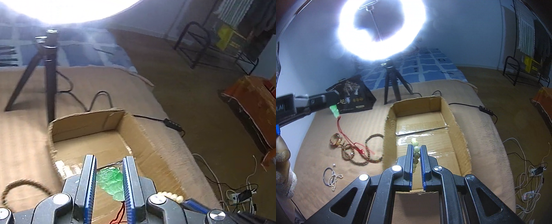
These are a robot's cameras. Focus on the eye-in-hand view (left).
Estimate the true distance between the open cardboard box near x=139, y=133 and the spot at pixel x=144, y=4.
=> Approximately 169.7cm.
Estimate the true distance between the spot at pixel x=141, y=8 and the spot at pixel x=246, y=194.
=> Approximately 174.4cm.
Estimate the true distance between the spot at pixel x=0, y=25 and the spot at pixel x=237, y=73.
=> Approximately 282.2cm.
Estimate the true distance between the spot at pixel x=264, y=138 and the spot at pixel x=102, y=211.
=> Approximately 152.4cm.
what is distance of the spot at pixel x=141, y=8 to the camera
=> The spot at pixel x=141, y=8 sits about 171.8cm away.
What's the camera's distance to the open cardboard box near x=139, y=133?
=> Looks like 38.6cm.
